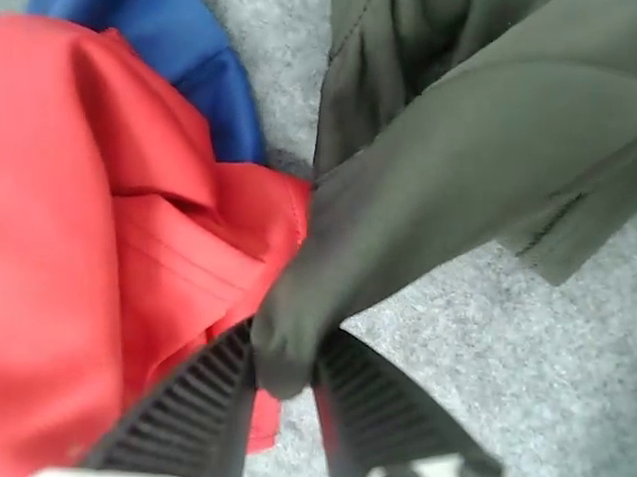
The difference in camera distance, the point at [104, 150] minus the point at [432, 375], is -0.080 meters.
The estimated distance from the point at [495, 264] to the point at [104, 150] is 0.145 meters.
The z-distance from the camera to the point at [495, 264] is 0.197 meters.
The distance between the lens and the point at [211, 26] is 0.188 meters.
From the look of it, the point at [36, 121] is 0.107 meters from the camera.
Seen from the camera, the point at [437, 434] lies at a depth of 0.085 meters.
